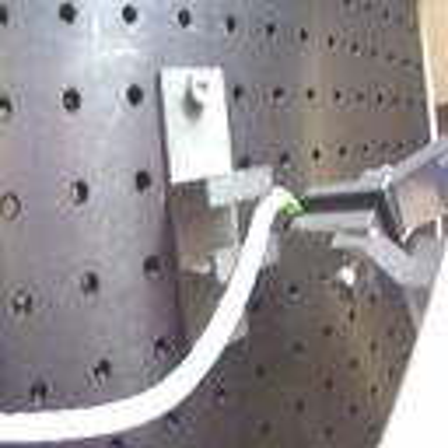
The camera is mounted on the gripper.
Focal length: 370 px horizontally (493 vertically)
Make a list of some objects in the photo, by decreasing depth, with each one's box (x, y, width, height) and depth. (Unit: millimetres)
- metal screw: [189, 74, 21, 34]; 139 mm
- silver metal bracket: [161, 66, 112, 280]; 118 mm

